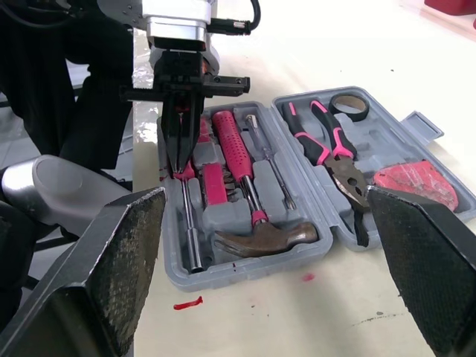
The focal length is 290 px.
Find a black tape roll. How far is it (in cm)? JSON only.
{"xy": [351, 104], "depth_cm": 33.1}
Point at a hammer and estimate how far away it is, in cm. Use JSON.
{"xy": [268, 241], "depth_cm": 21.2}
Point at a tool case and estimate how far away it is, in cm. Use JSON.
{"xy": [385, 141], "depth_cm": 28.8}
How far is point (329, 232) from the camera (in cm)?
21.7
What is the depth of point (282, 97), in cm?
33.4
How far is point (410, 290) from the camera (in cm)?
7.7
